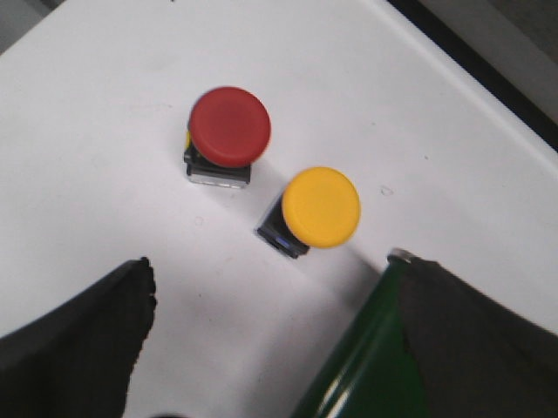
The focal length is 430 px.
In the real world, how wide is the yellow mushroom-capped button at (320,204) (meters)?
0.037

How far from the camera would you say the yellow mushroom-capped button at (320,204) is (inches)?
7.9

